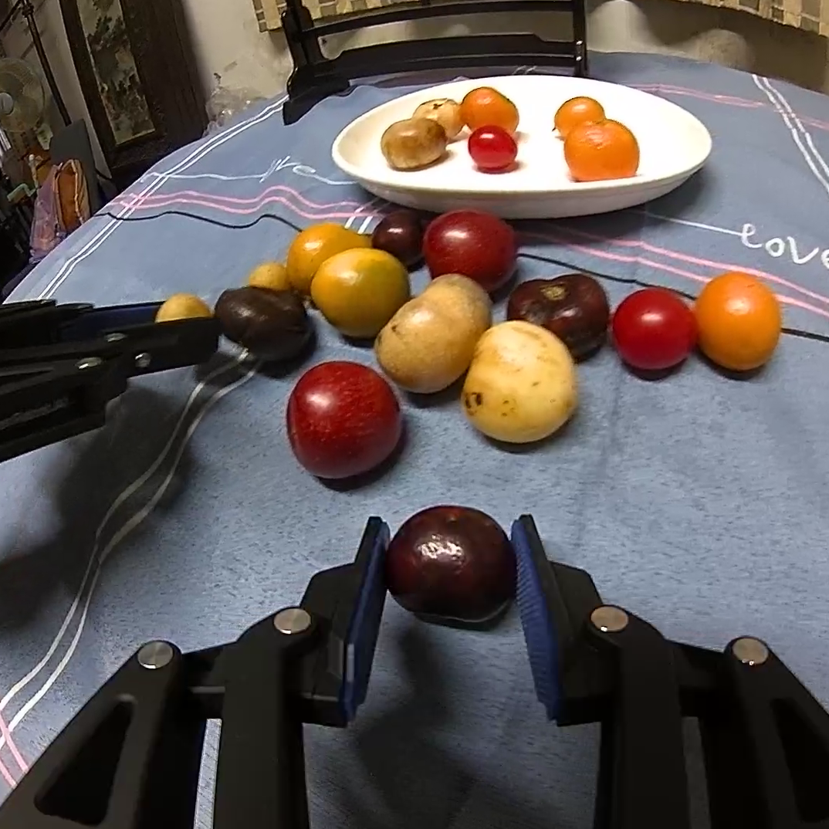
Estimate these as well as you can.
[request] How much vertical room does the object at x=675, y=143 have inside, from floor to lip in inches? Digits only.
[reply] 1.1
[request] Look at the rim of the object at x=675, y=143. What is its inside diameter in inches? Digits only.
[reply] 9.6
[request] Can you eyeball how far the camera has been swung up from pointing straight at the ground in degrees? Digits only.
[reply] 40
